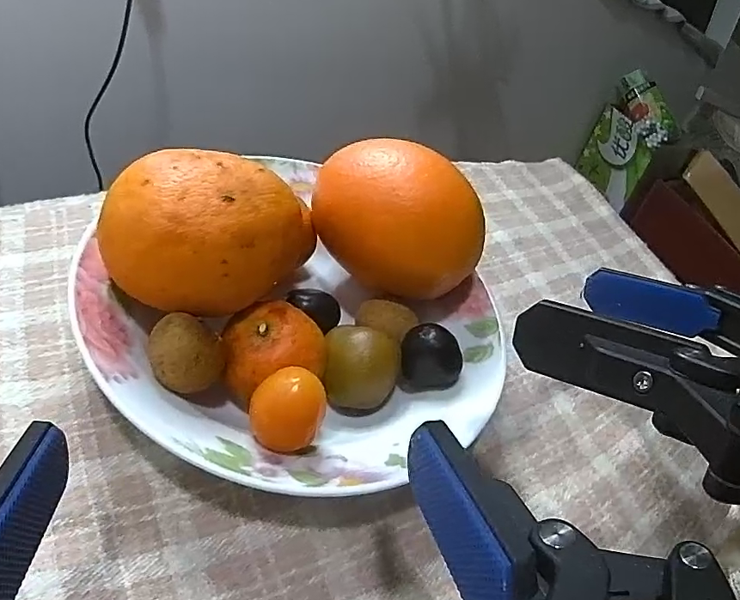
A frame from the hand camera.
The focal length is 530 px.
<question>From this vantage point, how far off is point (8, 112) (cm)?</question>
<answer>~33.3 centimetres</answer>
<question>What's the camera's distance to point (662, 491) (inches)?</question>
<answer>~8.9 inches</answer>
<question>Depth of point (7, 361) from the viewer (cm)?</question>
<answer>~16.9 centimetres</answer>
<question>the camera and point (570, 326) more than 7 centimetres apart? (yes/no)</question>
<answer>yes</answer>
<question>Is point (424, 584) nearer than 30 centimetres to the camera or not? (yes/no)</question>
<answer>yes</answer>
